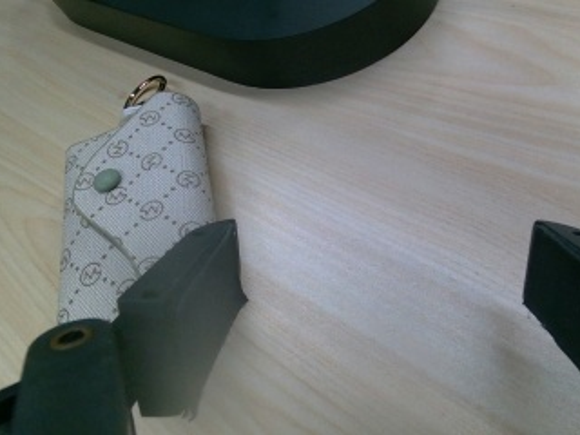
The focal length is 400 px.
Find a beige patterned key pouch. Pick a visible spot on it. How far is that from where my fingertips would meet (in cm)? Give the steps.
Where the fingertips would meet: at (378, 240), depth ≈ 11.2 cm
Beige patterned key pouch: at (138, 193), depth ≈ 14.7 cm
Forward = object depth - fingertip depth = 14.7 - 11.2 = 3.5 cm
Right of the fingertips ≈ -8.7 cm
Down from the fingertips ≈ -1.6 cm
Straight-line distance = √(forward² + right² + down²) = √(3.5² + (-8.7)² + (-1.6)²) = 9.5 cm
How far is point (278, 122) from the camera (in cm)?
18.7
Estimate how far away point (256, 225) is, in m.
0.16
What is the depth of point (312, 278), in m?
0.15
